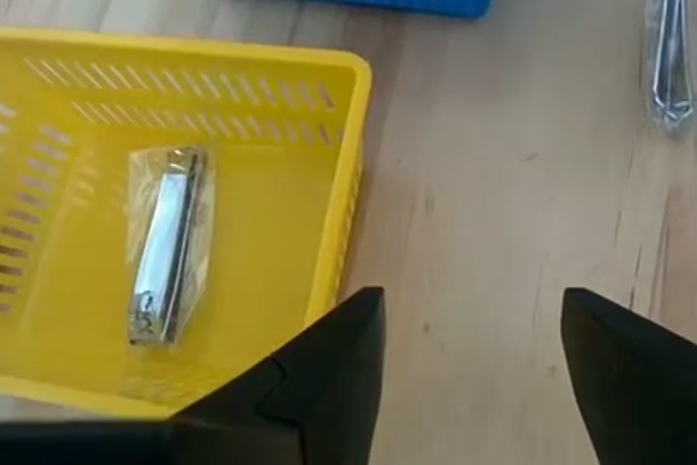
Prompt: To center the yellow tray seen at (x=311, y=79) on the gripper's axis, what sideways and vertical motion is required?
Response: Left by 4.8 centimeters; up by 3.7 centimeters.

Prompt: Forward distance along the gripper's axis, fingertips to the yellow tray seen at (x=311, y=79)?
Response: 8.6 centimeters.

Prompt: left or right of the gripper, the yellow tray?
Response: Left.

